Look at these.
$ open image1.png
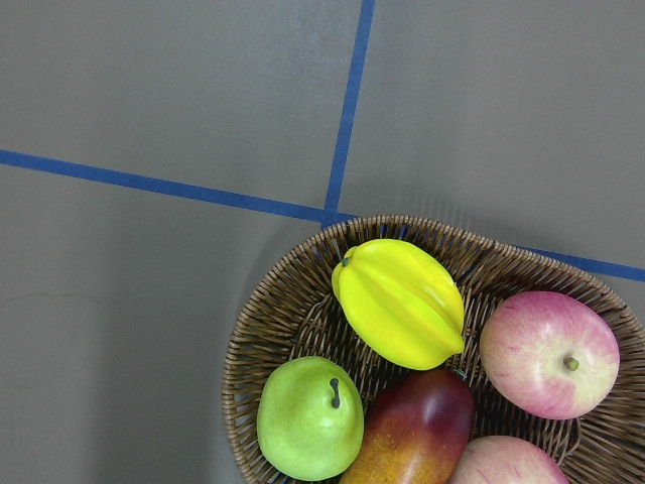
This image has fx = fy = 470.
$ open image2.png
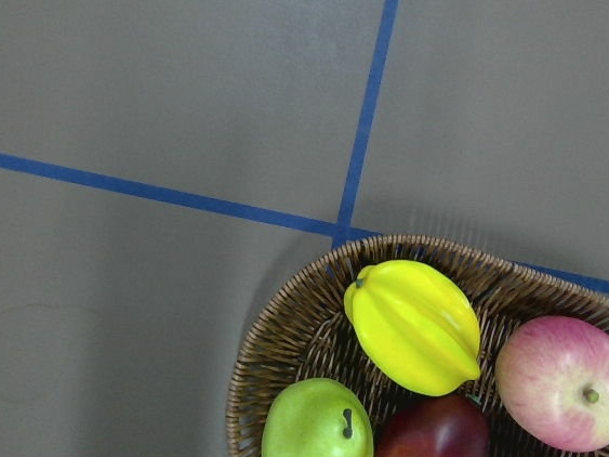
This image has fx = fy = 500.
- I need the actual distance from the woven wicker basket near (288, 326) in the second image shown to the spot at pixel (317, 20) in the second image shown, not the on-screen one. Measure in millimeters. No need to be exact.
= 225
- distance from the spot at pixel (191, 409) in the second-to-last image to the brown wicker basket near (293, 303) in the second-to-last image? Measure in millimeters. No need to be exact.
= 109
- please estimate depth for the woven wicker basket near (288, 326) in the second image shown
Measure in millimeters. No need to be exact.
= 341
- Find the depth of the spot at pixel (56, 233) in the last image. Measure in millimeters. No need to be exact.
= 357
